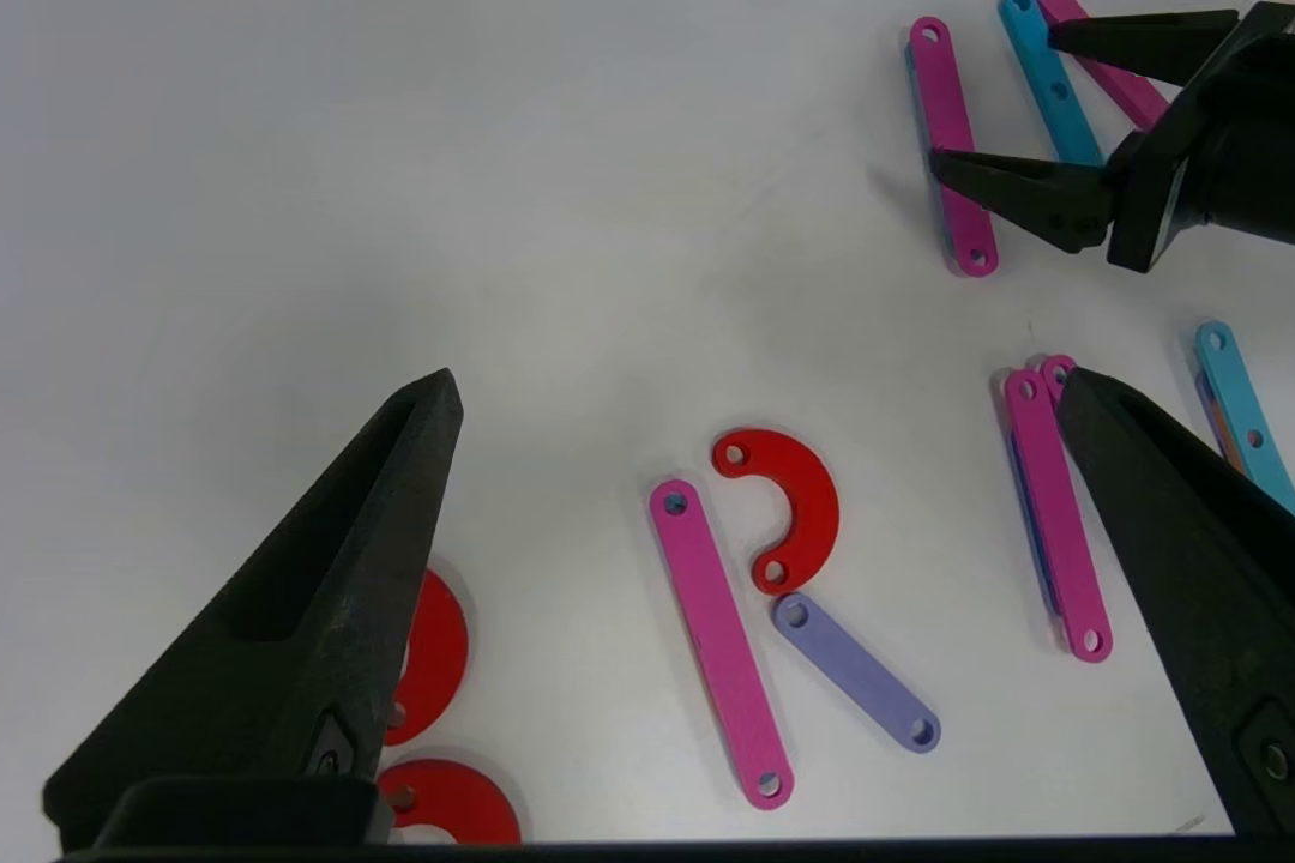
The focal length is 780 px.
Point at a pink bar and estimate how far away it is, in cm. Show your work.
Pixel: (732, 679)
Endpoints: (667, 482), (775, 808)
Span in pixels = √((775 − 667)² + (808 − 482)²) = 343 px
Actual span ≈ 13.1 cm
Depth = focal length × actual span / span in pixels = 780 × 13.1 / 343 = 29.8 cm
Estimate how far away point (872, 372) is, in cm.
34.5
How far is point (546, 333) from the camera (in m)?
0.319
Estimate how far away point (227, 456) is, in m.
0.287
